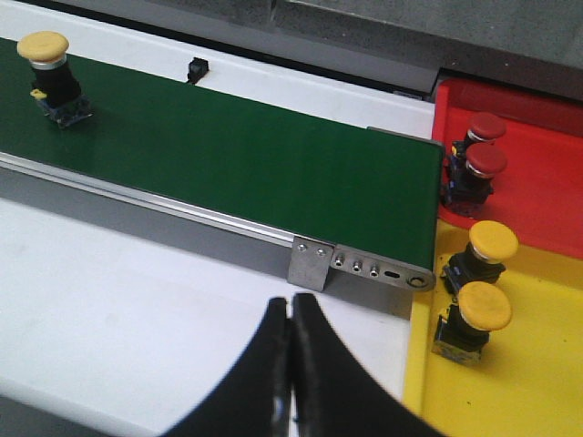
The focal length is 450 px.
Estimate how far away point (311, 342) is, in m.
0.087
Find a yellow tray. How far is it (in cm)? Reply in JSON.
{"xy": [523, 391], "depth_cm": 35.5}
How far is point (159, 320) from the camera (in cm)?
37.4
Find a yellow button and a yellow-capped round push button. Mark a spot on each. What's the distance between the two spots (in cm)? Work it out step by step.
Yellow button: at (485, 305), depth ≈ 31.8 cm
Yellow-capped round push button: at (495, 241), depth ≈ 35.4 cm
Gap across the image ≈ 4.8 cm
Depth gap = 35.4 - 31.8 = 3.6 cm
Distance = √(gap across the image² + depth gap²) = √(4.8² + 3.6²) = 6.0 cm
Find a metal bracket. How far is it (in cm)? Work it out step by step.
Location: (311, 254)
Edge pixels: (290, 259), (328, 268)
Span in the image = √((328 - 290)² + (268 - 259)²) = 39 px
Actual span ≈ 3.3 cm
Depth = focal length · actual span / span in the image = 450 · 3.3 / 39 = 38.1 cm
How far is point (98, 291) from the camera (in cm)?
38.6
